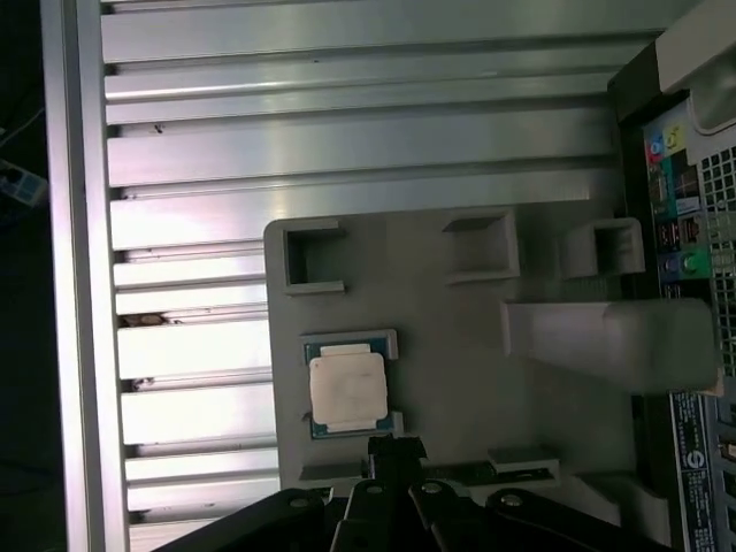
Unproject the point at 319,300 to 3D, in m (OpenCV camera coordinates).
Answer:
(-0.029, 0.012, 0.275)

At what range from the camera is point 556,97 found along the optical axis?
0.956 ft

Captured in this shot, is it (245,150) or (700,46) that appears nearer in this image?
(700,46)

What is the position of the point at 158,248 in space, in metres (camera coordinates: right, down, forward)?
(-0.130, -0.020, 0.281)

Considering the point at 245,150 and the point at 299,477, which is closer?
the point at 299,477

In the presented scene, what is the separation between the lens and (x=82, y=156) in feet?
0.927

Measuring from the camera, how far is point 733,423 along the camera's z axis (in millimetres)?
234

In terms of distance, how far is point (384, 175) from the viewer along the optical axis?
11.30 inches

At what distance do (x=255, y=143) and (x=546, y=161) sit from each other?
185mm

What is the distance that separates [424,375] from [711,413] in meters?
0.160

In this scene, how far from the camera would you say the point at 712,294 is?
0.231 meters

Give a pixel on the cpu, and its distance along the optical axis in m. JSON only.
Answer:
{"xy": [347, 385], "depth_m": 0.259}

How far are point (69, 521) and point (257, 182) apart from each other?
23.4 centimetres

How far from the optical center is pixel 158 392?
277mm

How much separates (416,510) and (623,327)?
88 millimetres

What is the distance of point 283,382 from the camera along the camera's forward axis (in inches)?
10.70

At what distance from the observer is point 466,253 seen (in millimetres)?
279

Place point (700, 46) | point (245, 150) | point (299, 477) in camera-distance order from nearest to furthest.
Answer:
point (700, 46), point (299, 477), point (245, 150)
